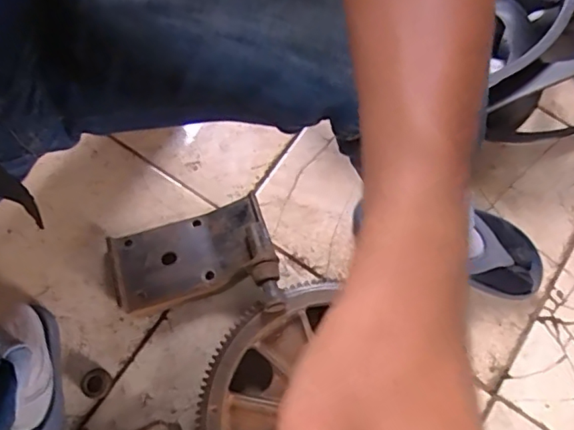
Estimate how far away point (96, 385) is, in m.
0.65
